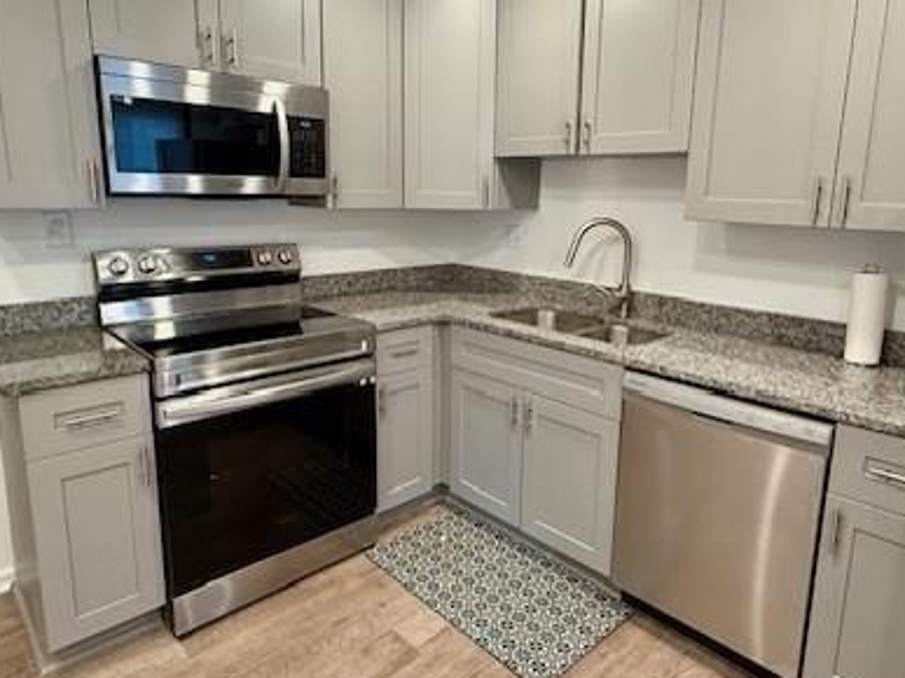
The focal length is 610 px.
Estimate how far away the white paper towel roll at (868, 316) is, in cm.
192.9
